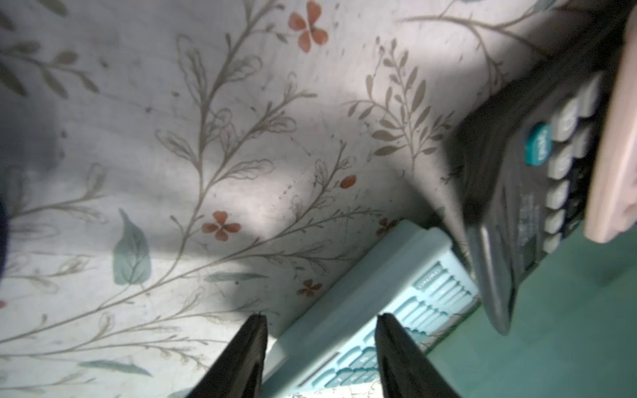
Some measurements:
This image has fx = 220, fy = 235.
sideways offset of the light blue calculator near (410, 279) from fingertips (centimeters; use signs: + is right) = 4.2
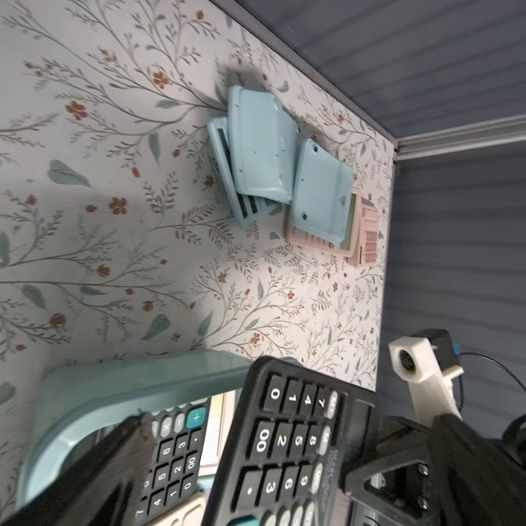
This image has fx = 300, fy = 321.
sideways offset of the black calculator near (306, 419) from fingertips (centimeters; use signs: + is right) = 1.2
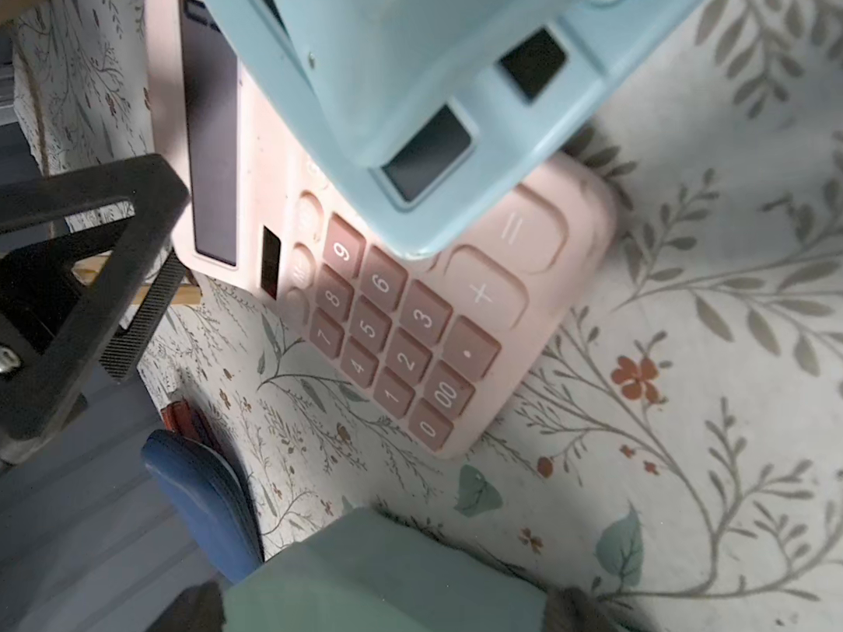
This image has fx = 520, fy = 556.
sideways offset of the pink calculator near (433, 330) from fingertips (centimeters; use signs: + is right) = 1.2
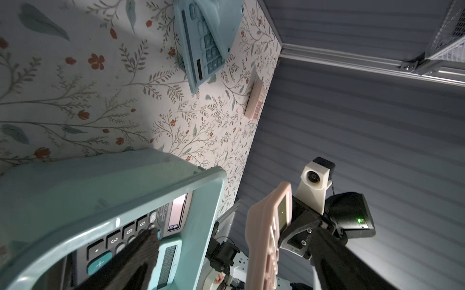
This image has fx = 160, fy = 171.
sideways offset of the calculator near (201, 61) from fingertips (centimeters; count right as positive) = -5.4
